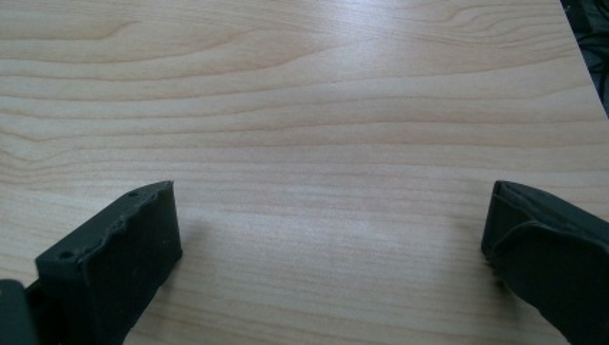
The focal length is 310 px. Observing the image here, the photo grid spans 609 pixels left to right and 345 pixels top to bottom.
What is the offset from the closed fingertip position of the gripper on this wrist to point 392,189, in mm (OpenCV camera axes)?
(21, -1, -8)

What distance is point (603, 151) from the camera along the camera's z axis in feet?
0.364

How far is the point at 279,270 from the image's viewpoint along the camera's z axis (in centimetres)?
9.3

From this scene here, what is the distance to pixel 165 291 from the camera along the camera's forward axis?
0.295 ft

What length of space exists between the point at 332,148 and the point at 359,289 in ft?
0.157

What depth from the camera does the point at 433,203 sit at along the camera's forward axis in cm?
10.2

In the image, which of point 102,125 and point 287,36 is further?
point 287,36

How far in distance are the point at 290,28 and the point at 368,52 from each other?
37 millimetres

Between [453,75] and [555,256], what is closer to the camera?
[555,256]

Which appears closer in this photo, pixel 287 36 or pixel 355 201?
pixel 355 201

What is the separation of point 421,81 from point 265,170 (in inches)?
2.87

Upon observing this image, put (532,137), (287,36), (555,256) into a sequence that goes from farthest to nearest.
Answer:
1. (287,36)
2. (532,137)
3. (555,256)

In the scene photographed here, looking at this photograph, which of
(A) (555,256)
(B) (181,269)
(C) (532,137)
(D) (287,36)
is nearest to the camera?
(A) (555,256)

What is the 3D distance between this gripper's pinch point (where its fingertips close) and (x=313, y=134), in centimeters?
2.1

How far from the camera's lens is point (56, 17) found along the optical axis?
0.144 m

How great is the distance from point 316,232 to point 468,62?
97 mm

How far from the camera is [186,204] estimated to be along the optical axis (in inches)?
4.02

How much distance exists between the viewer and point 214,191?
0.104 metres

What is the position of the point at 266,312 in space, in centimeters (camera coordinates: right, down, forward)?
(-1.1, 4.0, 8.8)

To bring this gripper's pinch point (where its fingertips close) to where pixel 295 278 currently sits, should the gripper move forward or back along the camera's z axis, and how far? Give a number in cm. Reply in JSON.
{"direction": "back", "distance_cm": 2.1}

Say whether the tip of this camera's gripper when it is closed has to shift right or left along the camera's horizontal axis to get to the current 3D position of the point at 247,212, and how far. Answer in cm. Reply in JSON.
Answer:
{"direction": "left", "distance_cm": 2.7}

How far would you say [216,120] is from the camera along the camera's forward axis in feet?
0.385

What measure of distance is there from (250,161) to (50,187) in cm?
6.8

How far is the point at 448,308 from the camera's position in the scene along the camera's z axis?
88mm

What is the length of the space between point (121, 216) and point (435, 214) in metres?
0.088

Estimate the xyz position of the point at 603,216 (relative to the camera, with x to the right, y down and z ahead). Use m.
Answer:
(0.097, 0.014, 0.101)

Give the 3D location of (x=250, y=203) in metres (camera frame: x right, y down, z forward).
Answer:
(-0.017, 0.010, 0.102)
